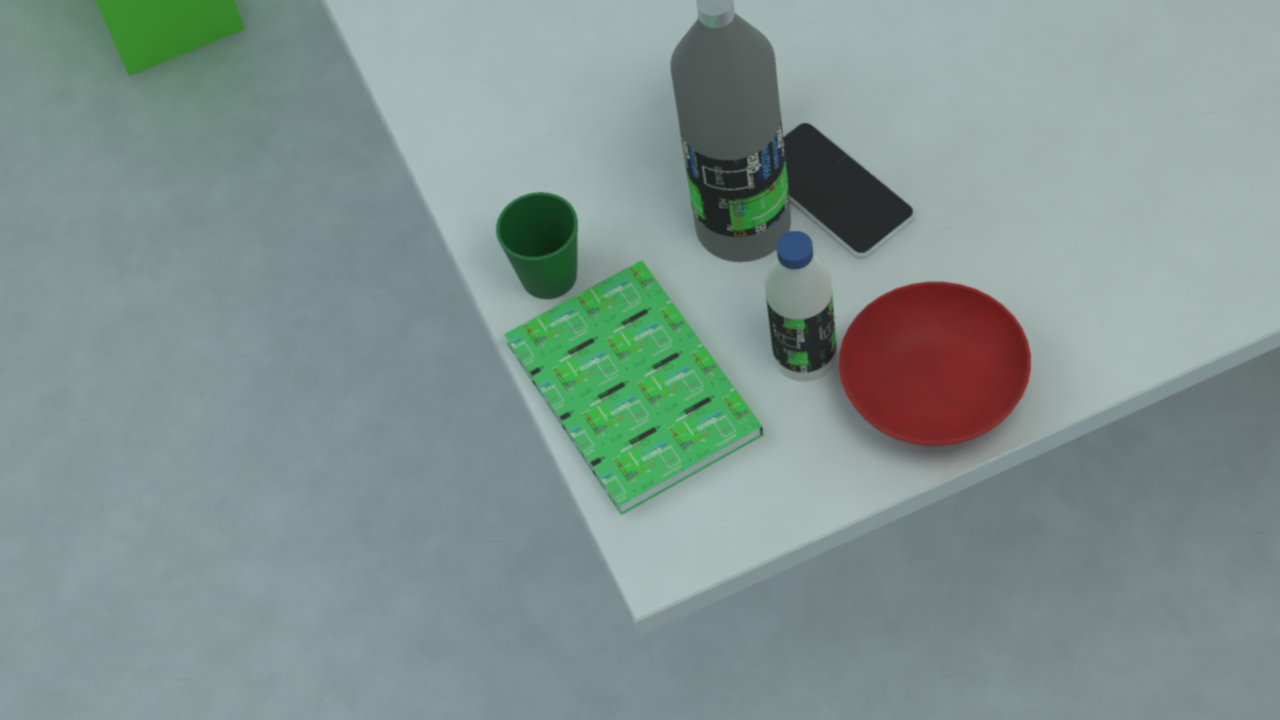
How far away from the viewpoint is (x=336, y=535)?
285.7cm

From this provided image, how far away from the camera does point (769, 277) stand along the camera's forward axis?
208.6 centimetres

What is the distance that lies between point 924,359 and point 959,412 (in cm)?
6.2

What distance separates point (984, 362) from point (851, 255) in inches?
6.55

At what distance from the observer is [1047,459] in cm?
280.9

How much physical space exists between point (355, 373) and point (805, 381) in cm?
93.0

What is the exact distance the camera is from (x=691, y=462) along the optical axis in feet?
6.981

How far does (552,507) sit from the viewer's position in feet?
9.336

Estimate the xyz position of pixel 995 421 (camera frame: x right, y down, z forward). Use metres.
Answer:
(0.298, 0.052, 2.089)

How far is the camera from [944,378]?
216.0cm

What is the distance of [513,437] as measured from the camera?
114.21 inches

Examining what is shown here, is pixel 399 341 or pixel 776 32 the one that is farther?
pixel 399 341

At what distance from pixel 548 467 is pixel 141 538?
0.479 meters

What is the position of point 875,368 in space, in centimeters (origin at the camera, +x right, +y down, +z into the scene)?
(20.5, 0.7, 216.7)

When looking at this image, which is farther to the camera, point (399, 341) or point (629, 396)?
point (399, 341)

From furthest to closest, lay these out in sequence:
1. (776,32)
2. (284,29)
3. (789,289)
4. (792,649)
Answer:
(284,29)
(792,649)
(776,32)
(789,289)

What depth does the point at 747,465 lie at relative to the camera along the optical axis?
2.140 metres
